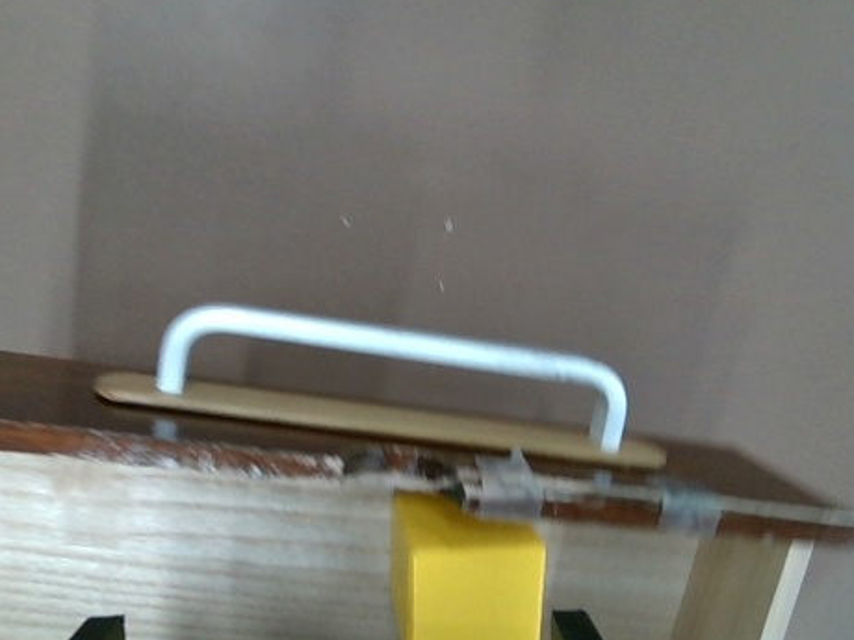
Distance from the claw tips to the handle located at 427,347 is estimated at 10.3 centimeters.
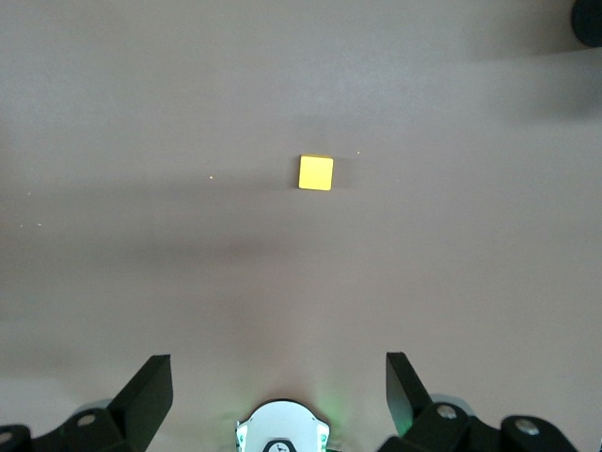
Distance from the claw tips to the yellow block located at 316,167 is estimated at 43.2 centimeters.
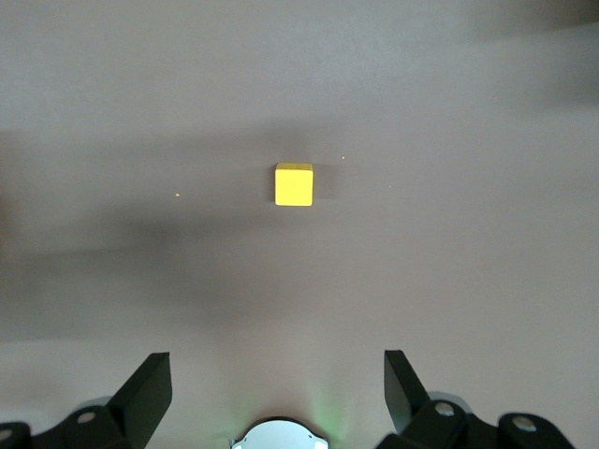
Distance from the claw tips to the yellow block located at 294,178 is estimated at 34.4 centimeters.
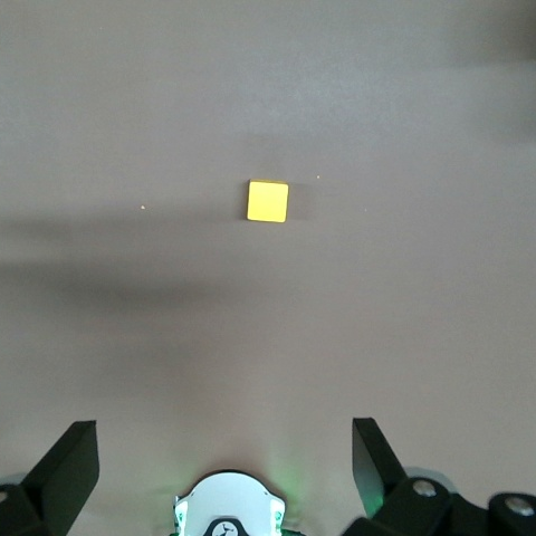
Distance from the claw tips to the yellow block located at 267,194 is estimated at 43.1 centimeters.
